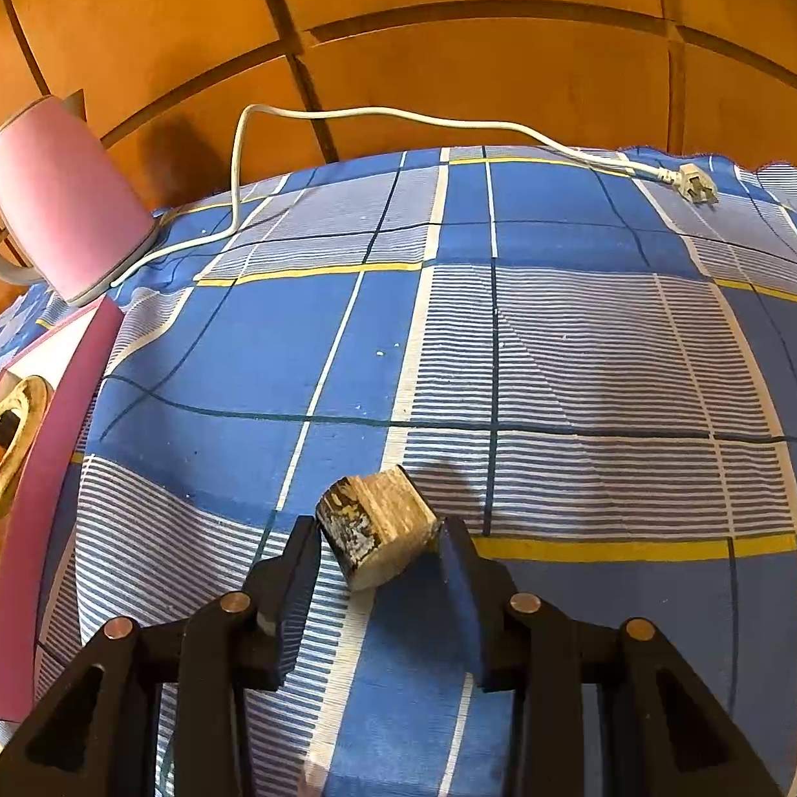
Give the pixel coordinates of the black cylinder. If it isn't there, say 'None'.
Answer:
None
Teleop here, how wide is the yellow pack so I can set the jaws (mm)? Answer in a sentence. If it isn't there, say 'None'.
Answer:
None
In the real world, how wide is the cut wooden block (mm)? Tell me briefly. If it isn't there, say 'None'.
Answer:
Looks like 29 mm.
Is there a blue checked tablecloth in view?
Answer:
Yes.
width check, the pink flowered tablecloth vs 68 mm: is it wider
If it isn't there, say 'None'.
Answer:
None
